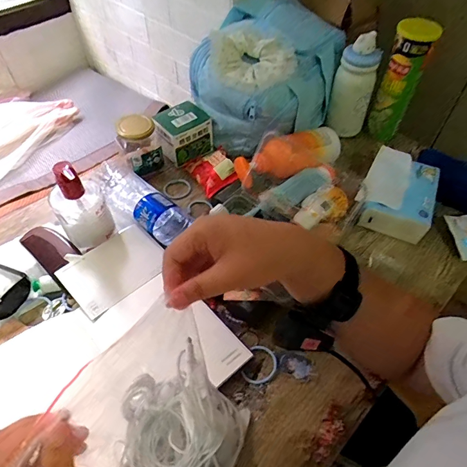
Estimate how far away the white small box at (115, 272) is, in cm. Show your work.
Edge pixels: (73, 299), (154, 240)
Real size ≈ 14.5 cm
Size in pixels = √((154 - 73)² + (299 - 240)²) = 100 px
Focal length ≈ 360 px
Distance = focal length × real size / size in pixels = 360 × 14.5 / 100 = 52.2 cm
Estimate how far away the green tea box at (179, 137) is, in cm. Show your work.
Edge pixels: (174, 106), (197, 159)
Real size ≈ 11.0 cm
Size in pixels = √((197 - 174)² + (159 - 106)²) = 58 px
Distance = focal length × real size / size in pixels = 360 × 11.0 / 58 = 68.3 cm
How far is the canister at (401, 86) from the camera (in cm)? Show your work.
Edge pixels: (424, 18), (370, 134)
Real size ≈ 23.9 cm
Size in pixels = √((424 - 370)² + (134 - 18)²) = 128 px
Distance = focal length × real size / size in pixels = 360 × 23.9 / 128 = 67.2 cm
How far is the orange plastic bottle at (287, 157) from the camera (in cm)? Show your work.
Edge pixels: (234, 168), (339, 138)
Real size ≈ 18.9 cm
Size in pixels = √((339 - 234)² + (168 - 138)²) = 109 px
Distance = focal length × real size / size in pixels = 360 × 18.9 / 109 = 62.4 cm
